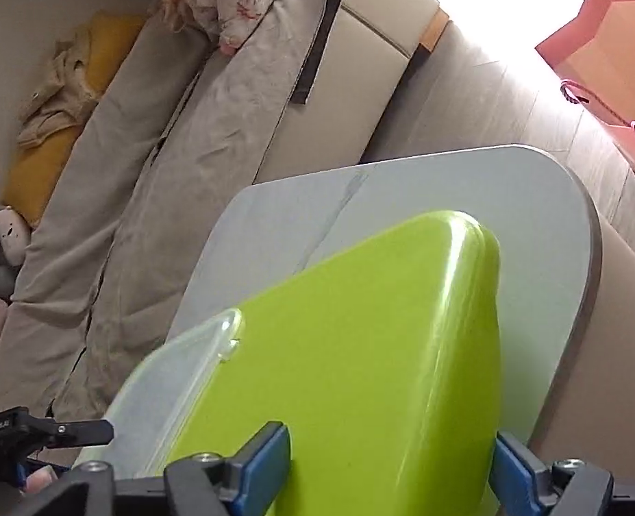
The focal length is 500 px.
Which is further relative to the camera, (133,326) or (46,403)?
(46,403)

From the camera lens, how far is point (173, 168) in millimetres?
1062

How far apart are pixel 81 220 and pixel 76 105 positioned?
1.212 ft

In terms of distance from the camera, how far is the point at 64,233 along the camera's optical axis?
1443 millimetres

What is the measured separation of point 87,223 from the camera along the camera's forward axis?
4.796 ft

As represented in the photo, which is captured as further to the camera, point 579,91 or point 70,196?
point 70,196

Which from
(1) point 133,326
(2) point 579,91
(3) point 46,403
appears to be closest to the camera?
(2) point 579,91

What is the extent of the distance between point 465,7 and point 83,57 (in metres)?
1.176

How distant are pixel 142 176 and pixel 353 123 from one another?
0.646 metres

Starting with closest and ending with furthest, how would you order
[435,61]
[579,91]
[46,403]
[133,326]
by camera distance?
[579,91], [133,326], [435,61], [46,403]

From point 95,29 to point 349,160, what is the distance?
3.538ft

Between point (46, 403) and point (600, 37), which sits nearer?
point (600, 37)

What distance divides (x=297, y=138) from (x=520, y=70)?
481 mm

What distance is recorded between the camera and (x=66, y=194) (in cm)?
144.4

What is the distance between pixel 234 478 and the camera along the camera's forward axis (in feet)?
0.316

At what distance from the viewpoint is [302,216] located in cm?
43.7

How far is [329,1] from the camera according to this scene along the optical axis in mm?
1056

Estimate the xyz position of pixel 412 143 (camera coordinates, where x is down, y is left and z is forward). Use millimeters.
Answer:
(-262, -208, 1128)

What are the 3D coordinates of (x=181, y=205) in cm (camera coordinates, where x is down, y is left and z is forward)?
(-10.8, 27.6, 100.8)

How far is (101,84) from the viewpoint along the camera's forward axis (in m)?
1.476

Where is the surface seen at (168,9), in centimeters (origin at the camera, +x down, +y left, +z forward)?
(-75.1, 46.5, 136.9)

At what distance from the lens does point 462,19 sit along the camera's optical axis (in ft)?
3.967

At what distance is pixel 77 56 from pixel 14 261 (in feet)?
2.250
